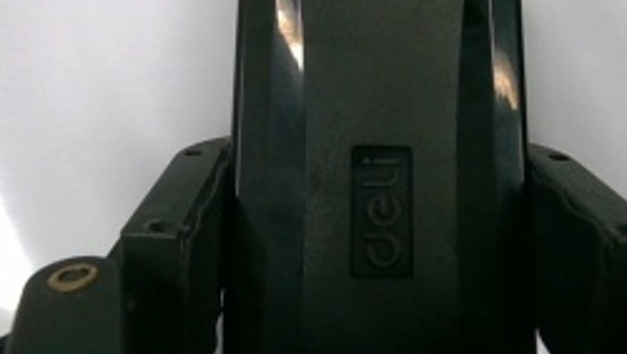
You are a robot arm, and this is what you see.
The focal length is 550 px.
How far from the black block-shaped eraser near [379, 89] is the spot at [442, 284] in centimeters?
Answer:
2.8
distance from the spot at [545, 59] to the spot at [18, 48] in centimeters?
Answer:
12.1
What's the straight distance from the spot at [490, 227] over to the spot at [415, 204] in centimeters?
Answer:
1.1
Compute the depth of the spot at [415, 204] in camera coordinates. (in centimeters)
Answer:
7.6
